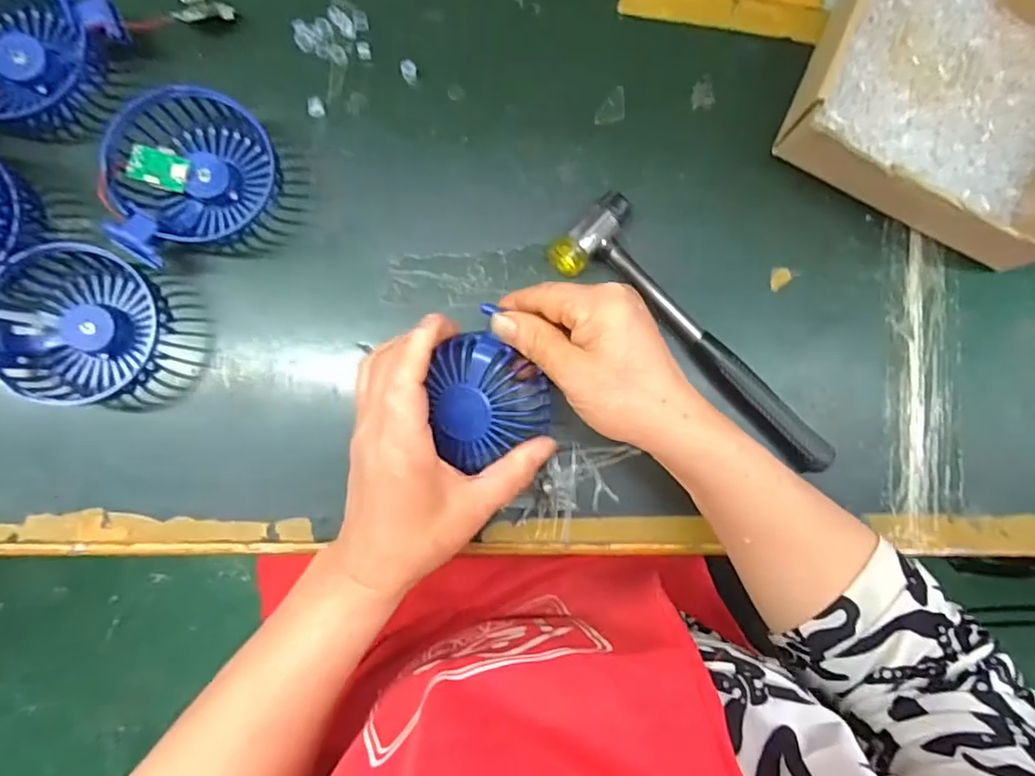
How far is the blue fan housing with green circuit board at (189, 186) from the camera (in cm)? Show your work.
Edges: (97, 195), (304, 195)
Physical size ≈ 12.5 cm
Size in the image = 304 - 97 = 207 px
Focal length ≈ 580 px
Distance = focal length × physical size / size in the image = 580 × 12.5 / 207 = 35.0 cm
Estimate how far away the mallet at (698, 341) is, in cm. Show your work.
Edges: (578, 221), (826, 469)
Physical size ≈ 24.2 cm
Size in the image = √((826 - 578)² + (469 - 221)²) = 351 px
Distance = focal length × physical size / size in the image = 580 × 24.2 / 351 = 40.0 cm
